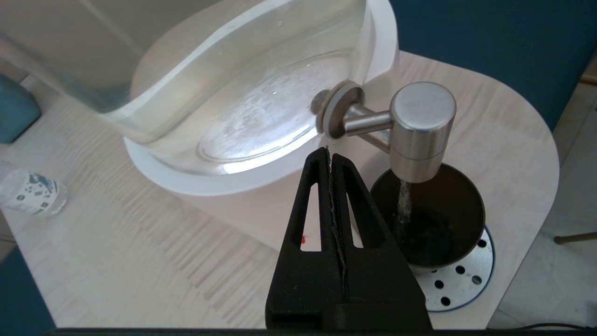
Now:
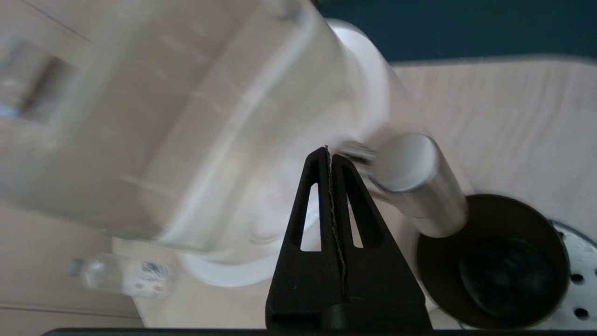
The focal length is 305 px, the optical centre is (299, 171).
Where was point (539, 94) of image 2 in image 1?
[470, 101]
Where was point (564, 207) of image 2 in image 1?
hidden
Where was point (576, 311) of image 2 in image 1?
[455, 271]
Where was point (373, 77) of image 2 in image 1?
[377, 29]
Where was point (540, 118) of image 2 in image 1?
[466, 121]
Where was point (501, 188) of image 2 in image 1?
hidden
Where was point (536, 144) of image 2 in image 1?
[457, 142]
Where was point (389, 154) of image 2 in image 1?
[410, 93]
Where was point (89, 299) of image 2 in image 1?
out of view
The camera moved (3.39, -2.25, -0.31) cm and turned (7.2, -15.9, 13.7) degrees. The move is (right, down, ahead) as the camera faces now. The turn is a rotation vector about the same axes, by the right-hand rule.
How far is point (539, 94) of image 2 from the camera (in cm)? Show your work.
Match in image 1: (470, 101)
Lens distortion: small
With the camera's turn undone = (470, 101) rotated by (-7.2, 15.9, -13.7) degrees = (573, 73)
Disparity in x = 573 - 539 = 34 px
Pixels from centre = 573 - 299 = 274 px
Depth = (focal length * move right - pixels from centre * move ahead) / disparity = (305 * 3.39 - 274 * (-0.31)) / 34 = (1033.95 - (-84.94)) / 34 = 1118.89 / 34 = 32.9 cm
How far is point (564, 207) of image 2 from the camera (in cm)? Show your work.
Match in image 1: hidden, so can't triangulate
Depth by eye: about 27.7 cm
